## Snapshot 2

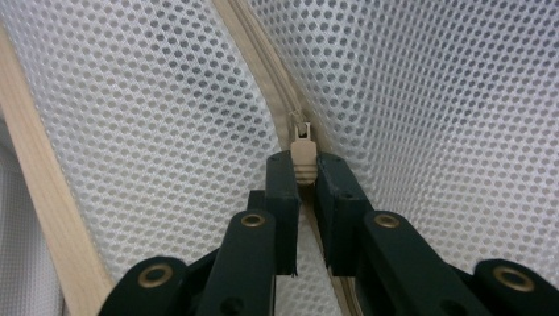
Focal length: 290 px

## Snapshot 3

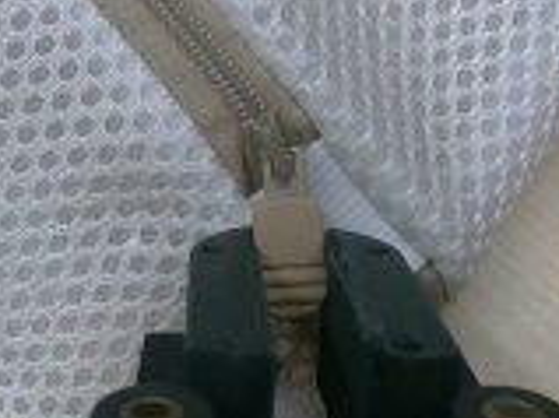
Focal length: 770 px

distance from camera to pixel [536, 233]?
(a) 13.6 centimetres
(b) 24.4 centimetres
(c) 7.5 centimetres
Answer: (a)
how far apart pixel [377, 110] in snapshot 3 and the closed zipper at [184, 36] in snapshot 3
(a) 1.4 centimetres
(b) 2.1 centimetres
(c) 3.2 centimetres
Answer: (c)
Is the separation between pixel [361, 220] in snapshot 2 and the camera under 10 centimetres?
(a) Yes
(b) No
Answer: (a)
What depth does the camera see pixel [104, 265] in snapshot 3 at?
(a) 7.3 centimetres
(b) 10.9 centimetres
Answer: (b)
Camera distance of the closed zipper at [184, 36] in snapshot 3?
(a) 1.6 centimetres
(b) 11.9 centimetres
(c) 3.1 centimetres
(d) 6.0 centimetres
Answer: (b)
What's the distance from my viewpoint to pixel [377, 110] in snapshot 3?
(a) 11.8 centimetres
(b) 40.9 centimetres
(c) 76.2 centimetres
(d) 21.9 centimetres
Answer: (a)
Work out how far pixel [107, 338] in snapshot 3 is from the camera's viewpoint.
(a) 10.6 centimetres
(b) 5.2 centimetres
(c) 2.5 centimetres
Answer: (a)
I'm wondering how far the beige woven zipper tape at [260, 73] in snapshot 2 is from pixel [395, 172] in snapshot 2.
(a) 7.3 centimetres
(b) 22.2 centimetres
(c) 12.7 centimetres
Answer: (a)
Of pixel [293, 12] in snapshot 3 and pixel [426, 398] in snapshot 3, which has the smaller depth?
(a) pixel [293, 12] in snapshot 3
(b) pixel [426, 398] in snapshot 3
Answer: (b)
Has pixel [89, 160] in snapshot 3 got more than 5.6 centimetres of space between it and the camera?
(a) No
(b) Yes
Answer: (b)
